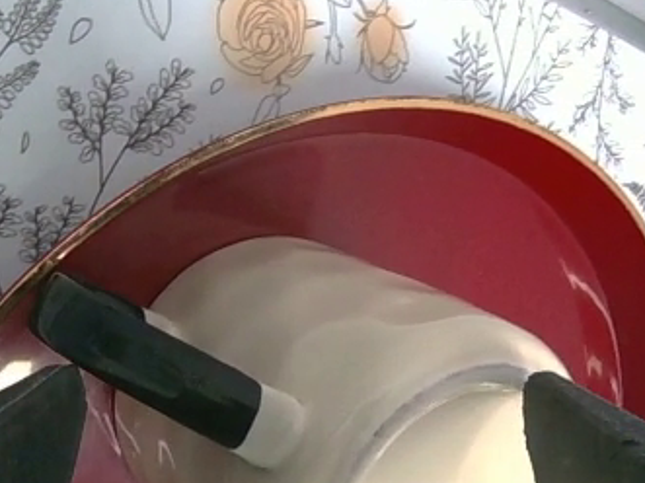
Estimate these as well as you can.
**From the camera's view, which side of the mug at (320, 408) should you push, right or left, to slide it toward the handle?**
Right.

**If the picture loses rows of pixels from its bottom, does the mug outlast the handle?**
No.

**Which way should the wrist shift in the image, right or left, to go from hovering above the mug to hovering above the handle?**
Left.

